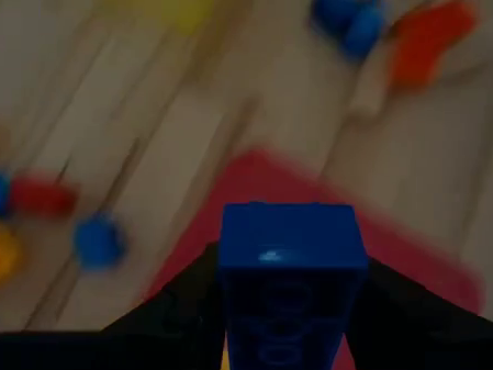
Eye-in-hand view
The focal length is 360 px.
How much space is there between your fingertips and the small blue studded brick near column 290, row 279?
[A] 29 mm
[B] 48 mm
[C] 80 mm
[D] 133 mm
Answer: A
